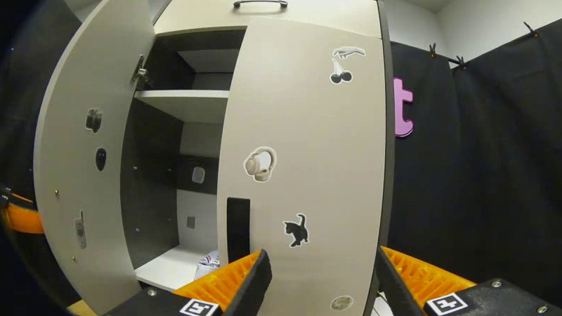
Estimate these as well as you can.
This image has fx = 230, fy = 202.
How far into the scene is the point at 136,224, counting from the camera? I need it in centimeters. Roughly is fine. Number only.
45

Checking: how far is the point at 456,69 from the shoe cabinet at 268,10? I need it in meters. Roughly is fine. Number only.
1.10

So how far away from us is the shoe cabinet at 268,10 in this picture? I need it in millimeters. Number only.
384

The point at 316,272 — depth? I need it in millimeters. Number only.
300

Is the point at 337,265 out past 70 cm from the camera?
no

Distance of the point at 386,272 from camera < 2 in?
no

